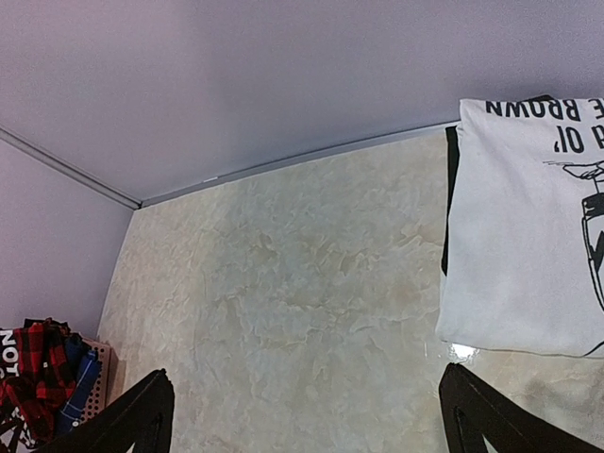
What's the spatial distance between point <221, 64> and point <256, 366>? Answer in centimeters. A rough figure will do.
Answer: 34 cm
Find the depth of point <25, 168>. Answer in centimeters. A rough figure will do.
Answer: 62 cm
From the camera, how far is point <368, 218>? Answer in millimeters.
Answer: 328 mm
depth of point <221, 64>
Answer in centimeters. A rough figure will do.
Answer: 32 cm
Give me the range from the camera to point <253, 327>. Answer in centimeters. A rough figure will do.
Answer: 37 cm
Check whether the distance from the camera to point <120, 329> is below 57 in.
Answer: Yes
